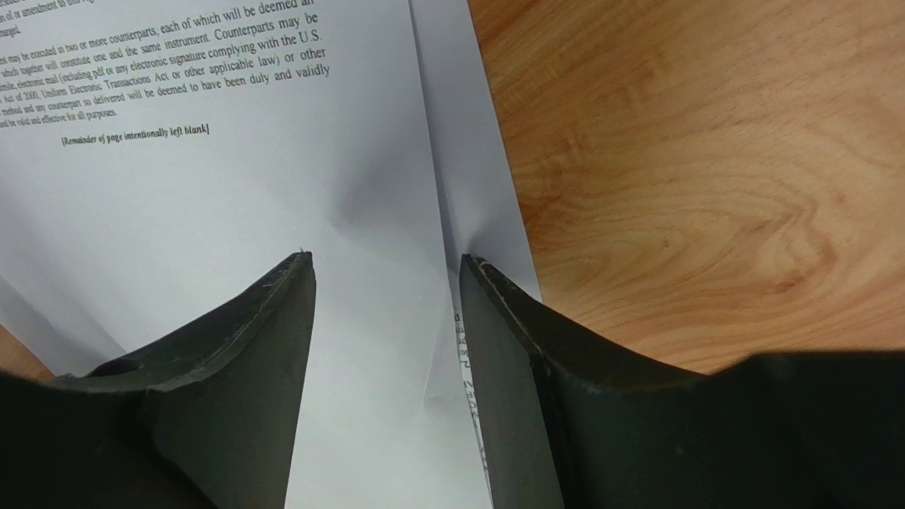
After going 3.2in forward, am I still short of the white page near column 99, row 238? Write 1 for yes and 0 for no. 0
In which lateral direction, left or right, does the white page near column 99, row 238 sit relative to the gripper? Tell me briefly. Looks like left.
